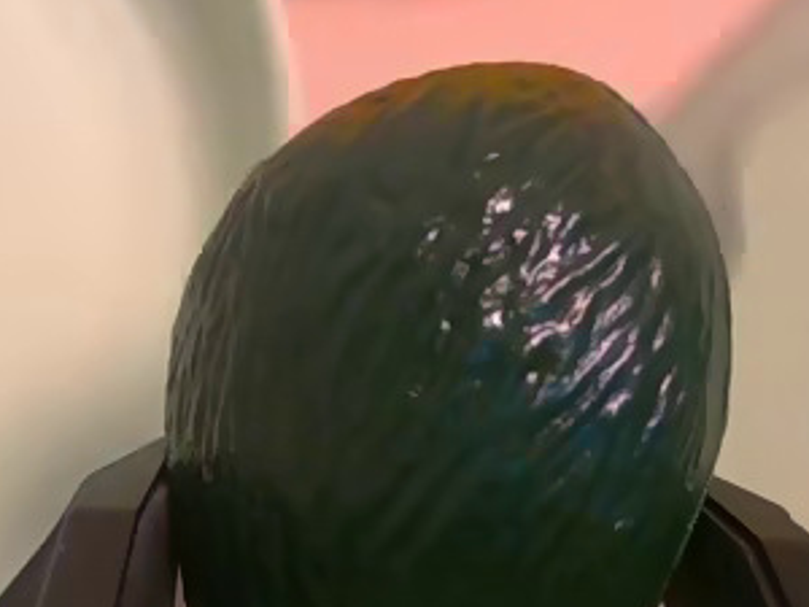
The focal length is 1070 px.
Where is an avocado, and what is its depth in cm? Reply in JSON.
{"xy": [448, 411], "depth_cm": 9.2}
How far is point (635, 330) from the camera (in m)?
0.093
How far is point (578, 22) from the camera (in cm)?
20.7
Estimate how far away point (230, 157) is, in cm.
19.9
